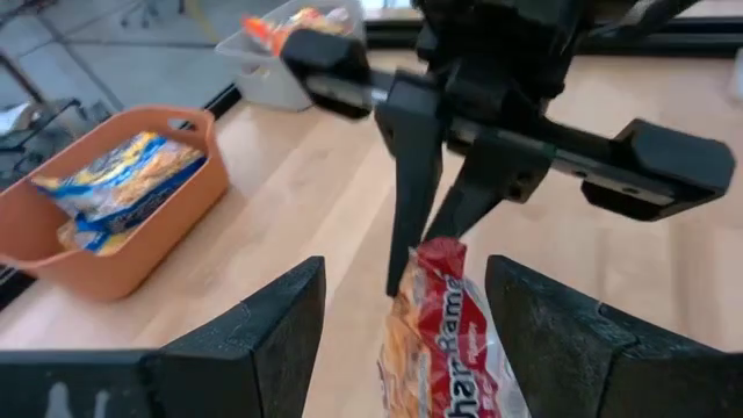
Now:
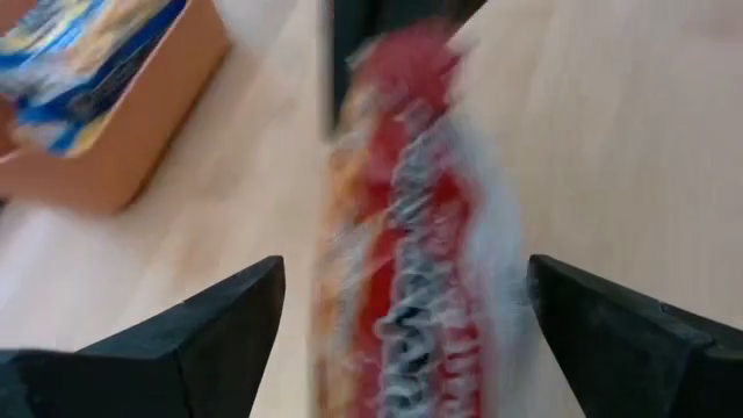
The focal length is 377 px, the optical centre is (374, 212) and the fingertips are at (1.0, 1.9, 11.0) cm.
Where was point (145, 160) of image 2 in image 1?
[147, 266]
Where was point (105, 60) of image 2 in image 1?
[142, 195]
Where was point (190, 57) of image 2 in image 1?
[199, 196]
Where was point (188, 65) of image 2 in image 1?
[196, 201]
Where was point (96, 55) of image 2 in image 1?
[138, 191]
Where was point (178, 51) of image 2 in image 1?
[192, 192]
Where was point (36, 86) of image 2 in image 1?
[94, 207]
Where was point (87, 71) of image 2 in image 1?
[130, 201]
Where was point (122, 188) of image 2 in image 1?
[125, 284]
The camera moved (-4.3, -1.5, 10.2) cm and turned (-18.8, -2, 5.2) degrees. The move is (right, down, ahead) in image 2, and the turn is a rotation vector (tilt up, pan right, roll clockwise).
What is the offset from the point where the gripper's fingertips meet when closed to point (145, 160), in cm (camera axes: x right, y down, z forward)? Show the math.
In image 1: (147, 266)
Lens distortion: small
Corrected for the turn = (147, 266) rotated by (18.8, 2, -5.2) degrees = (165, 161)
Disparity in x = 165 - 145 = 20 px
Pixels from centre = 165 - 374 = -209 px
Depth = (focal length * move right - pixels from centre * move ahead) / disparity = (377 * (-4.3) - (-209) * 10.2) / 20 = (-1621.1 - (-2131.8)) / 20 = 510.7 / 20 = 25.5 cm
Right of the camera = (x - centre x) * depth / focal length = (145 - 374) * 25.5 / 377 = -15.5 cm
Down from the camera = (y - centre y) * depth / focal length = (160 - 212) * 25.5 / 377 = -3.5 cm
Offset = (right, down, depth) - fingertips = (-15.5, -3.5, 25.5) - (1.0, 1.9, 11.0) = (-16.5, -5.4, 14.5) cm
Between the fingers? no
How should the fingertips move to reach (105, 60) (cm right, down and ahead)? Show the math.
In image 1: (142, 195)
Lens distortion: small
Corrected for the turn = (142, 195) rotated by (18.8, 2, -5.2) degrees = (140, 89)
Disparity in x = 140 - 105 = 35 px
Pixels from centre = 140 - 374 = -234 px
Depth = (focal length * move right - pixels from centre * move ahead) / disparity = (377 * (-4.3) - (-234) * 10.2) / 35 = (-1621.1 - (-2386.8)) / 35 = 765.7 / 35 = 21.9 cm
Right of the camera: about -15.8 cm
Down from the camera: about -9.0 cm
Offset = (right, down, depth) - fingertips = (-15.8, -9.0, 21.9) - (1.0, 1.9, 11.0) = (-16.8, -10.9, 10.9) cm
Between the fingers? no
